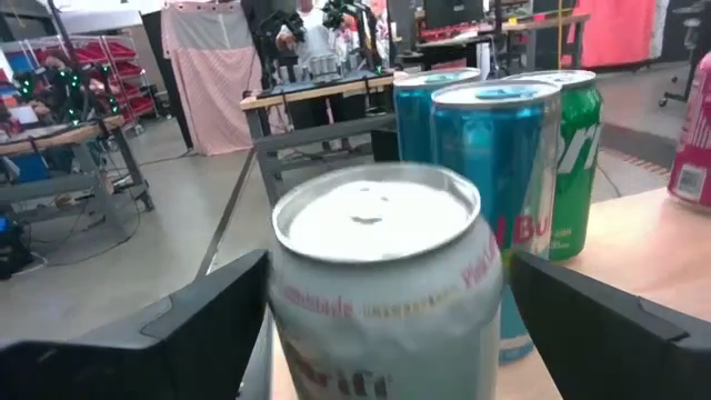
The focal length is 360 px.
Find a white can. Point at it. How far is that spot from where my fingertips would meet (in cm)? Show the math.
Where the fingertips would meet: at (392, 266), depth ≈ 11.0 cm
White can: at (389, 279), depth ≈ 7.7 cm
Forward = object depth - fingertip depth = 7.7 - 11.0 = -3.3 cm
Right of the fingertips ≈ -0.3 cm
Down from the fingertips ≈ -0.3 cm
Distance = √(forward² + right² + down²) = √((-3.3)² + (-0.3)² + (-0.3)²) = 3.3 cm
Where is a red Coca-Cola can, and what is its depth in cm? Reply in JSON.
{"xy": [690, 182], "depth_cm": 27.4}
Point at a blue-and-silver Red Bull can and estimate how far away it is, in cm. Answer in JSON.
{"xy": [494, 116], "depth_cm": 13.5}
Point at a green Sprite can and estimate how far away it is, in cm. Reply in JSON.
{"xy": [579, 140], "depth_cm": 20.9}
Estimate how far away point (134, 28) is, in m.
5.470
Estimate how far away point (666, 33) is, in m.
4.123
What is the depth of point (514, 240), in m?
0.154
